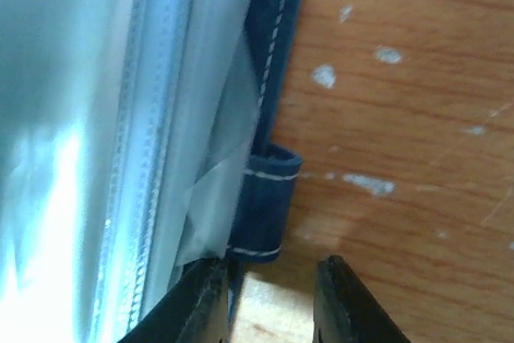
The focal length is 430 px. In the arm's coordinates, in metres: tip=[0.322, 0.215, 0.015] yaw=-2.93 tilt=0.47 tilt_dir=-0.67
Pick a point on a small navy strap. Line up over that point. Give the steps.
Small navy strap: at (271, 193)
Spot straight below the gripper: (283, 263)
Gap right in the picture ≈ -0.001 m
Gap up in the picture ≈ 0.019 m
Picture right, in the arm's axes = (cos(yaw), sin(yaw)) = (cos(-2.93), sin(-2.93)) = (-0.978, -0.210)
Picture up, in the arm's axes = (-sin(yaw), cos(yaw)) = (0.210, -0.978)
Move = gap right × picture right + gap up × picture up = -0.001 × (-0.978, -0.210) + 0.019 × (0.210, -0.978) = (0.005, -0.018) m
New position = tip + move = (0.322, 0.215) + (0.005, -0.018) = (0.327, 0.197) m
Distance to move = √(0.005² + (-0.018)²) = 0.019 m
Lined up to begin with (within 0.02 m)? 0.019 < 0.02, so yes
